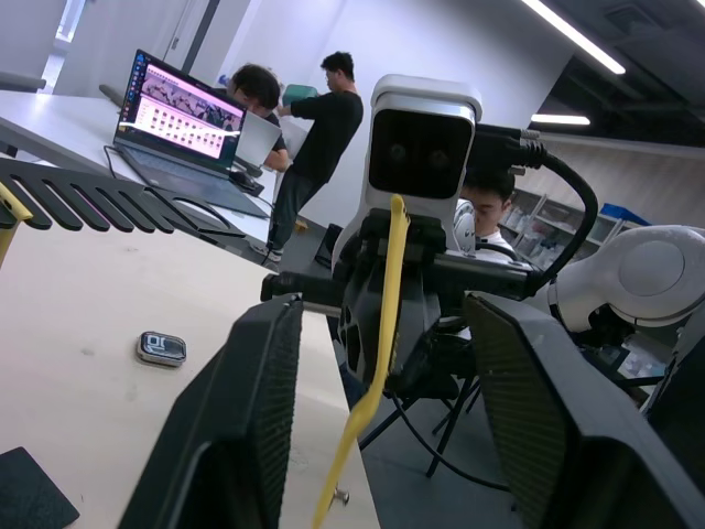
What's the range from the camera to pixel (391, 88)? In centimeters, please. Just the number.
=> 18.1
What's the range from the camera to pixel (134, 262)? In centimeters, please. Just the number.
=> 51.5
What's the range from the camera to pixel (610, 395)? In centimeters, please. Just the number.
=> 6.1
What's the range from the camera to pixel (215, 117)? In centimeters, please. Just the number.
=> 110.8
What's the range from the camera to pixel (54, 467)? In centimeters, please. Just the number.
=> 25.0
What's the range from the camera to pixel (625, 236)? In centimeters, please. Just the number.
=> 28.0
